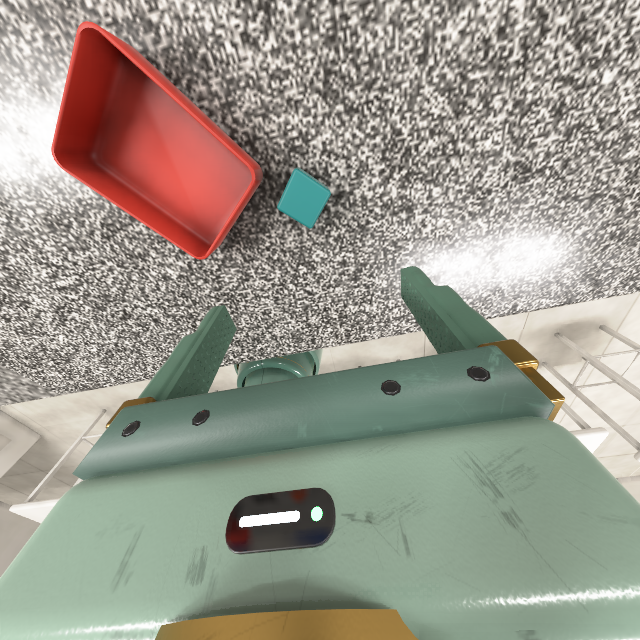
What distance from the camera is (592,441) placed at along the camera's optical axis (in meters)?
1.013

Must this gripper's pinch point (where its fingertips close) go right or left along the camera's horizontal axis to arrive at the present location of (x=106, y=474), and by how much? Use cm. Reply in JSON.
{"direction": "left", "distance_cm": 4.8}

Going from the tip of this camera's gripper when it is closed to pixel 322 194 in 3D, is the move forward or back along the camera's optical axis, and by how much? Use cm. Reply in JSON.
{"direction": "forward", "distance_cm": 7.3}

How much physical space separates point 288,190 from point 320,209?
0.034m

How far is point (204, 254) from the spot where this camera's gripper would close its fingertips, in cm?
16.9

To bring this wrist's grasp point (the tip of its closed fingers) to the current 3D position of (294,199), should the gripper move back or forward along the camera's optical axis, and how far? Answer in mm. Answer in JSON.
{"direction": "forward", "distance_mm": 74}

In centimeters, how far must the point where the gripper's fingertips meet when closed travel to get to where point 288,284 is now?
17.5

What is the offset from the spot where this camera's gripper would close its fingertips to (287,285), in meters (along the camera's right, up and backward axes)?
(-0.039, 0.034, -0.168)

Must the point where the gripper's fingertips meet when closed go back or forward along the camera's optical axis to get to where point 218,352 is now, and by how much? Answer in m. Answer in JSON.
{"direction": "back", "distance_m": 0.018}

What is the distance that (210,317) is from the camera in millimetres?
140

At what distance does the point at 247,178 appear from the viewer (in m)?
0.247

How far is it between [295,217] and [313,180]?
0.037 metres

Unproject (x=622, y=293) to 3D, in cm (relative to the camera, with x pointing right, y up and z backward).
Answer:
(43.6, 3.8, -34.1)

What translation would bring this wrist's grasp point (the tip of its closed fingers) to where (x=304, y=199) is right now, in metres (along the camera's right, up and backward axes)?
(-0.010, 0.103, -0.075)

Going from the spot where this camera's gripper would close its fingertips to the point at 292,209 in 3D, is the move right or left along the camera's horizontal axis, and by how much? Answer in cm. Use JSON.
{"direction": "left", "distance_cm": 2.2}

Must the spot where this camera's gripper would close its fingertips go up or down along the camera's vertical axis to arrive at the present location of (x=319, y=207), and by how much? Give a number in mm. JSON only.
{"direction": "up", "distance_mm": 97}

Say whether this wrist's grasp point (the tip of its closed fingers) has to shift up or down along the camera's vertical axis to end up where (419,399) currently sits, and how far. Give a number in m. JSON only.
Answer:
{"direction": "down", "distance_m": 0.031}

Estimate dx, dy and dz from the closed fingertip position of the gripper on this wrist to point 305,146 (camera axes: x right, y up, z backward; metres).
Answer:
(-0.010, 0.160, -0.084)

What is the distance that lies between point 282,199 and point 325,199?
0.041 metres

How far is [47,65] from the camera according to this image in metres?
0.201
